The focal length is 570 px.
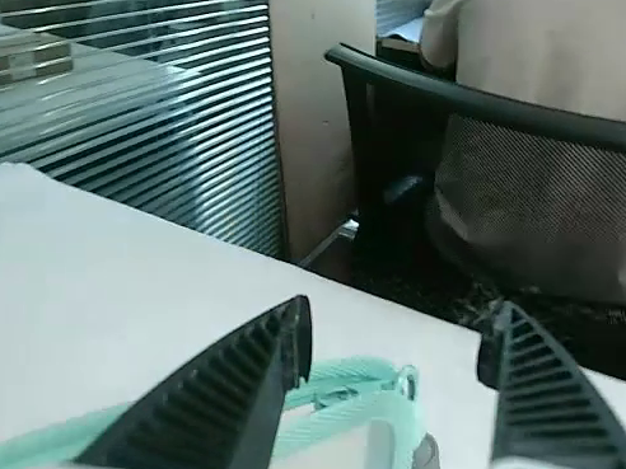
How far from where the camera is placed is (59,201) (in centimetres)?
67.6

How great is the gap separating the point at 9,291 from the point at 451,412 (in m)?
0.402

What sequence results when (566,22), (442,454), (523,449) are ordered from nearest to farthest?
(523,449)
(442,454)
(566,22)

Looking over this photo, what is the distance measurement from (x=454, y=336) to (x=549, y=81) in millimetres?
386

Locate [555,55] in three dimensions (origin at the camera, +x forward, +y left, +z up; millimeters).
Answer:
(690, -298, 221)

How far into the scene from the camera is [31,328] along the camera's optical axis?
1.633 feet

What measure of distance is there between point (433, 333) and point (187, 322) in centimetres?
21.6

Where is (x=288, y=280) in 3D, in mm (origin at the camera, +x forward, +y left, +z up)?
(563, 24, -45)

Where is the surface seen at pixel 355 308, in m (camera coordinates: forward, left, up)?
(0.531, -0.040, -0.068)

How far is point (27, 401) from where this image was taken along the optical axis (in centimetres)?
43.4

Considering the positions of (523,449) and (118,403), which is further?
(118,403)

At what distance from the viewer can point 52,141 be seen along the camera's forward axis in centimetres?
85.5

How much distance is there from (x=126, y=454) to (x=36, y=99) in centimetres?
84.0

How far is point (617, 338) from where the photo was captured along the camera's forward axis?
2.313ft

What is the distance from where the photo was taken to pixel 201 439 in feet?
0.301

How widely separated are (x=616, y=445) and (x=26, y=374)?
0.463m

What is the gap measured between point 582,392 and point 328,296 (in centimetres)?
45.0

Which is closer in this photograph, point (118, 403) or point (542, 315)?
point (118, 403)

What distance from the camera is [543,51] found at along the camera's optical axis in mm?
694

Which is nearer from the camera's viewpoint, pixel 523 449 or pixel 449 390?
pixel 523 449

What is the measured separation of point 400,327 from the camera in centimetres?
51.3

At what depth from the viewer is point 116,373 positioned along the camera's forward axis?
45.9 centimetres

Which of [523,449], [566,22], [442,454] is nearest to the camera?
[523,449]
